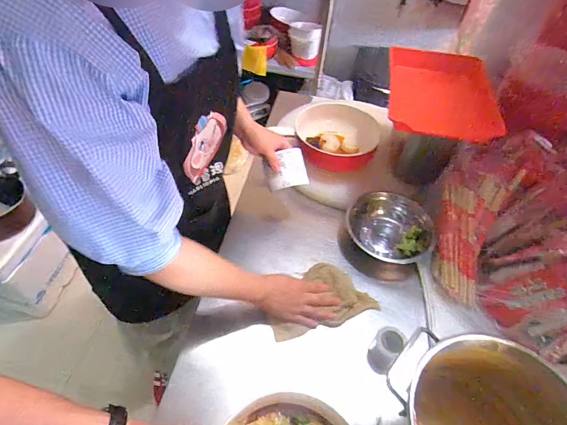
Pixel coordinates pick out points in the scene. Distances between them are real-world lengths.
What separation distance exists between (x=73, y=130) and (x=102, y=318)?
136.3 cm

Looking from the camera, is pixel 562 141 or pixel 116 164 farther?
pixel 562 141

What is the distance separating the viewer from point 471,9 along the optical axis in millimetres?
1698

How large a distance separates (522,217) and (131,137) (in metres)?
0.680

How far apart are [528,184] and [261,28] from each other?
1.653 metres

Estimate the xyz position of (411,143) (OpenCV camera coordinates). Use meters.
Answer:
(0.284, -0.154, 0.774)

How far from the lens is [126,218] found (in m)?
0.392

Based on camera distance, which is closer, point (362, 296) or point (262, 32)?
point (362, 296)

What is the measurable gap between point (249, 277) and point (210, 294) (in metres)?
0.071

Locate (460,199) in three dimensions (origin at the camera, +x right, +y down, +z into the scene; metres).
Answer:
(0.366, -0.026, 0.723)

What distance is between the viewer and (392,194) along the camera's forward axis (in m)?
0.793

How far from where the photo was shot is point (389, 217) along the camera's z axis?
79.4 cm

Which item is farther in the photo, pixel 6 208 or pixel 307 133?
pixel 6 208

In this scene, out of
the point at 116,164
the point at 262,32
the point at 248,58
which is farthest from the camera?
the point at 262,32

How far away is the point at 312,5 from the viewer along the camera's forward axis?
5.456 feet

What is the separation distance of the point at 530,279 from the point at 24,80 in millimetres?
733

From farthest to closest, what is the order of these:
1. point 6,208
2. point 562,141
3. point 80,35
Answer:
point 6,208, point 562,141, point 80,35

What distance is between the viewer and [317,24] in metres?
1.751

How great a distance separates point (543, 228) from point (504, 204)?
78 mm

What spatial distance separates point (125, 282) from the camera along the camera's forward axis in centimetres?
86.2

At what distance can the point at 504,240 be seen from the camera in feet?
2.188

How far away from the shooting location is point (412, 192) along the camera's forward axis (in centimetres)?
77.6

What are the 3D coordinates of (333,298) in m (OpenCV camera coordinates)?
(0.095, 0.163, 0.662)
